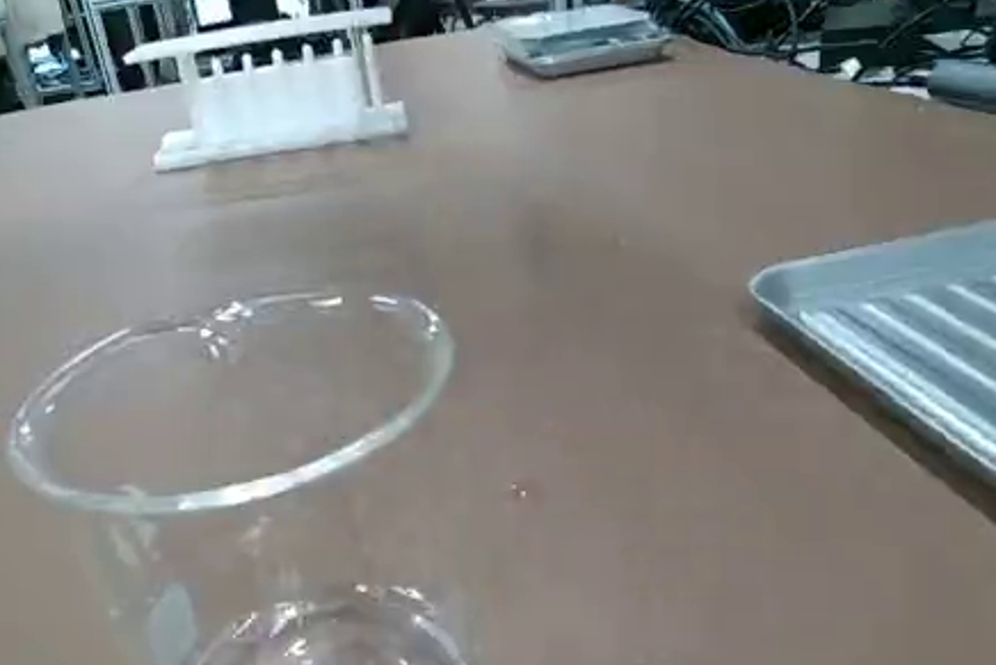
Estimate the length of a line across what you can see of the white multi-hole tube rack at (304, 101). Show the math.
Real size ≈ 10.4 cm
Edge pixels: (257, 26), (276, 152)
Size in pixels = sqrt((276 - 257)^2 + (152 - 26)^2) = 127 px
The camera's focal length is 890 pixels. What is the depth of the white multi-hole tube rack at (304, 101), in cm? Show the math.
Distance = focal length * real size / size in pixels = 890 * 10.4 / 127 = 72.9 cm
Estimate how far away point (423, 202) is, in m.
0.575
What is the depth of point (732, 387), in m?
0.317
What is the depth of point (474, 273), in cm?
45.2
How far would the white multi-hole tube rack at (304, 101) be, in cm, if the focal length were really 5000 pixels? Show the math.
Distance = focal length * real size / size in pixels = 5000 * 10.4 / 127 = 409.4 cm
